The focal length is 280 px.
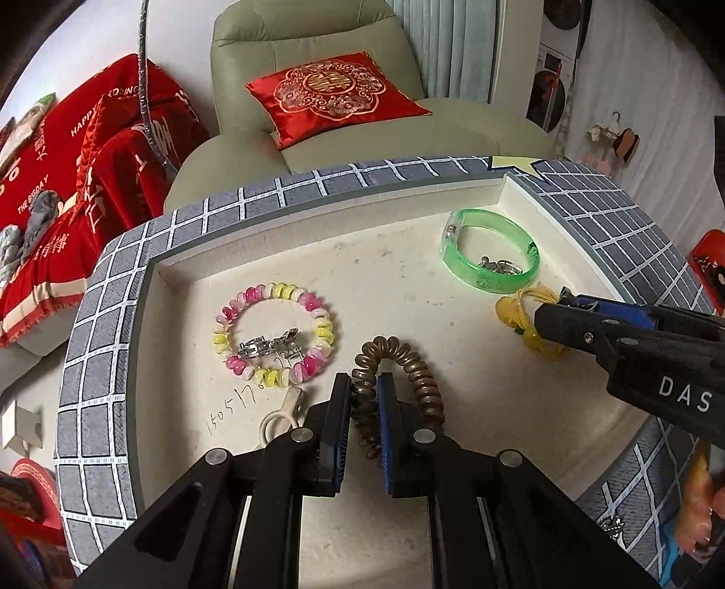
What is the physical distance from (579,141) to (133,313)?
2.556 meters

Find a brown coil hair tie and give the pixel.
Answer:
[408, 363]

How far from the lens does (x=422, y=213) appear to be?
203 millimetres

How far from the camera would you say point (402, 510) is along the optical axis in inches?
3.84

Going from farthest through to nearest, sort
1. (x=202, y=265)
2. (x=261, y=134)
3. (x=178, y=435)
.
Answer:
(x=261, y=134)
(x=202, y=265)
(x=178, y=435)

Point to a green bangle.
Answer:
(492, 256)

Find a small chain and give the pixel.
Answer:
(612,528)

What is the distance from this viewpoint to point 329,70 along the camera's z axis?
0.580m

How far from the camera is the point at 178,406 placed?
12.3cm

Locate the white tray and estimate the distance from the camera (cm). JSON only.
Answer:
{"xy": [385, 254], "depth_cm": 18.3}

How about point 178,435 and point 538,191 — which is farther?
point 538,191

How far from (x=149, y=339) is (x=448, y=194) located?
0.750ft

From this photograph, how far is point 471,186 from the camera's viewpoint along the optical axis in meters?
0.198

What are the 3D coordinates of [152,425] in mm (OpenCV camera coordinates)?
(-108, 58, 102)

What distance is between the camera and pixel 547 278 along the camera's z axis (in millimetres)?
172

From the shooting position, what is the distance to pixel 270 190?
246mm

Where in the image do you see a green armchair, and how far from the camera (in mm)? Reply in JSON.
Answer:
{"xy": [340, 113], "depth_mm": 560}

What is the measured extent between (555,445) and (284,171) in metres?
0.529

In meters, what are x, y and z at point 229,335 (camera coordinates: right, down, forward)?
(-0.079, 0.015, 0.149)

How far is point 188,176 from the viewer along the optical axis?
1.355ft

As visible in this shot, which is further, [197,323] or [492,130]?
[492,130]

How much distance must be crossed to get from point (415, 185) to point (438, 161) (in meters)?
0.126

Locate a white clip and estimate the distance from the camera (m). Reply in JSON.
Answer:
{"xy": [281, 415], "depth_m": 0.117}
